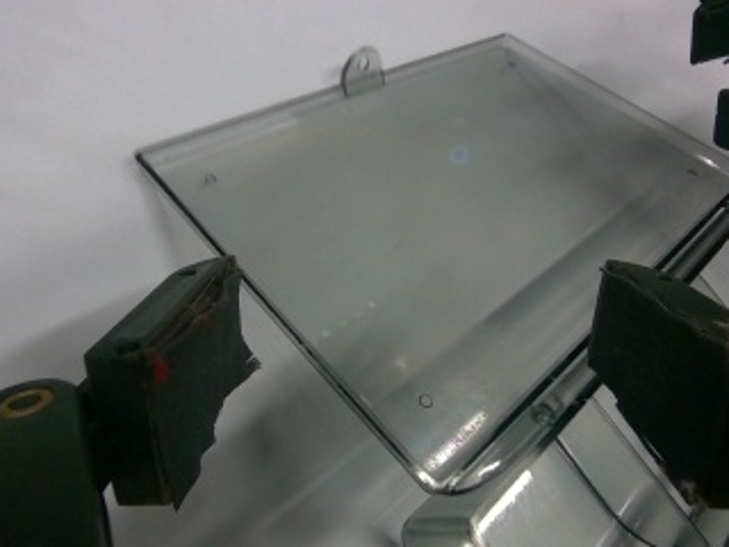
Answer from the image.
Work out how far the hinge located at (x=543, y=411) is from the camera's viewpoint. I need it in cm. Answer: 11 cm
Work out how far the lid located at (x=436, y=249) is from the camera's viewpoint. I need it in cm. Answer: 17 cm
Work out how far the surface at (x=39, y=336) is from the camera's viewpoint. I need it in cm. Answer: 12 cm
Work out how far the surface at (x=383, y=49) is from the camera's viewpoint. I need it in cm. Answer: 21 cm
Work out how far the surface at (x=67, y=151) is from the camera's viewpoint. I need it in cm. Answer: 14 cm
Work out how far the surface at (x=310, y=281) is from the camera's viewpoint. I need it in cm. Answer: 15 cm
